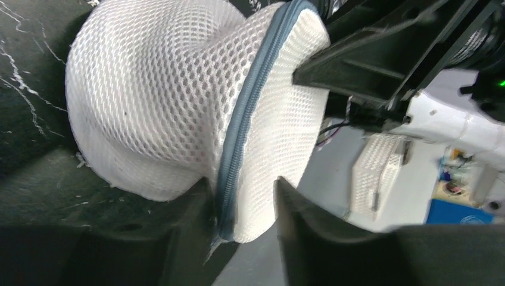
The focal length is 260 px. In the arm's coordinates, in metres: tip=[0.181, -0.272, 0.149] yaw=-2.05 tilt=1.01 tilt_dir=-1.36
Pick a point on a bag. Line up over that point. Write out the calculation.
Bag: pixel (190, 110)
Going straight down, the gripper lands at: (131, 136)
Error right in the image ≈ -0.024 m, after correcting for the viewing angle (in raw pixels, the point is right of the landing spot)
Error up in the image ≈ 0.039 m
Image right, in the arm's axes = (cos(yaw), sin(yaw)) = (cos(-2.05), sin(-2.05)) = (-0.461, -0.887)
Image up, in the arm's axes = (-sin(yaw), cos(yaw)) = (0.887, -0.461)
Move = error right × image right + error up × image up = -0.024 × (-0.461, -0.887) + 0.039 × (0.887, -0.461) = (0.046, 0.003) m
Target = tip + move = (0.181, -0.272) + (0.046, 0.003) = (0.227, -0.269) m
Distance to move = √(0.046² + 0.003²) = 0.046 m
Lined up before the move (within 0.02 m)? 0.046 ≥ 0.02, so no
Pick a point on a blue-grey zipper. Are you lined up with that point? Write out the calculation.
Blue-grey zipper: pixel (284, 18)
Going straight down, the gripper lands at: (131, 136)
Error right in the image ≈ 0.020 m
Error up in the image ≈ 0.083 m
Image right, in the arm's axes = (cos(yaw), sin(yaw)) = (cos(-2.05), sin(-2.05)) = (-0.461, -0.887)
Image up, in the arm's axes = (-sin(yaw), cos(yaw)) = (0.887, -0.461)
Move = error right × image right + error up × image up = 0.020 × (-0.461, -0.887) + 0.083 × (0.887, -0.461) = (0.064, -0.056) m
Target = tip + move = (0.181, -0.272) + (0.064, -0.056) = (0.245, -0.328) m
Distance to move = √(0.064² + (-0.056)²) = 0.085 m
Lined up (within 0.02 m)? 0.085 ≥ 0.02, so no
